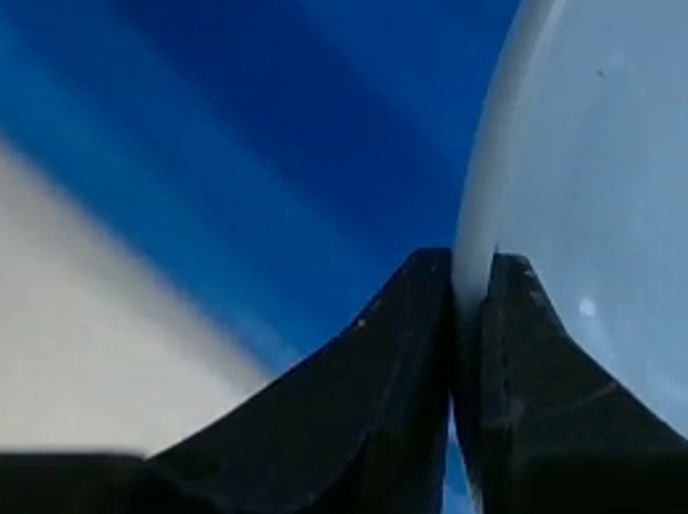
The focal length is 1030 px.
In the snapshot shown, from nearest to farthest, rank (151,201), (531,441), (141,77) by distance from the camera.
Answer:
(531,441) < (151,201) < (141,77)

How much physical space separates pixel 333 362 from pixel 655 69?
0.259ft

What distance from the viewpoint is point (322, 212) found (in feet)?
1.064

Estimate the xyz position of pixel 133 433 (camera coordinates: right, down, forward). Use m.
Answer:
(-0.063, 0.053, 0.338)

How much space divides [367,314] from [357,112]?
215 millimetres

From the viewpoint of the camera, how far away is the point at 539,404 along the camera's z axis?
9.0 centimetres

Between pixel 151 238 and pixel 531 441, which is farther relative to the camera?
pixel 151 238

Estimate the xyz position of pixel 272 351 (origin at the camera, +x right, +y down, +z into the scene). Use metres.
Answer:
(-0.013, 0.019, 0.214)

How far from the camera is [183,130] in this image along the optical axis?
314mm

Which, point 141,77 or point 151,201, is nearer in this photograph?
point 151,201

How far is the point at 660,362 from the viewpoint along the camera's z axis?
179mm

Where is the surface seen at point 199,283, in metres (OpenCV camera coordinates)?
(-0.027, 0.005, 0.208)

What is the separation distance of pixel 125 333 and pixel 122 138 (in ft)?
0.460

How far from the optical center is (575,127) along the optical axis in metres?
0.152

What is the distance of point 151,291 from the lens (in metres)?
0.332

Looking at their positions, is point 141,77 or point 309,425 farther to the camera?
point 141,77

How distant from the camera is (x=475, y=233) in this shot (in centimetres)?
12.8

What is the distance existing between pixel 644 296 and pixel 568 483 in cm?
14.2

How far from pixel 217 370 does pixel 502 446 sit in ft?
0.866

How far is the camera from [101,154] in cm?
20.0

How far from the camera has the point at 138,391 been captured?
33.6cm

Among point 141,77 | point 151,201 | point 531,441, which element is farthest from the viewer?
point 141,77
